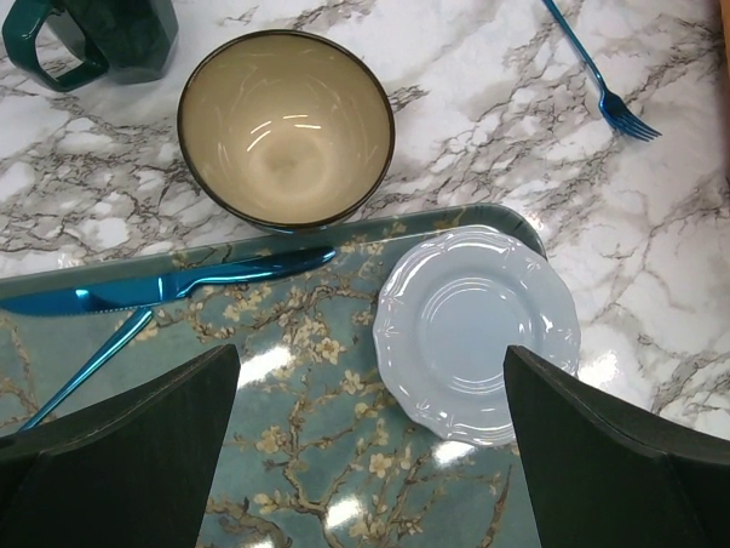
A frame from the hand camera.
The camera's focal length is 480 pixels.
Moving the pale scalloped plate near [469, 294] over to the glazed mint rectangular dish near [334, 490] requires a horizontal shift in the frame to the left.
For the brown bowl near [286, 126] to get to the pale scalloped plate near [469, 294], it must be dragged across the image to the right.
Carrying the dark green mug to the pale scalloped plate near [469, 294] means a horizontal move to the right in the frame.
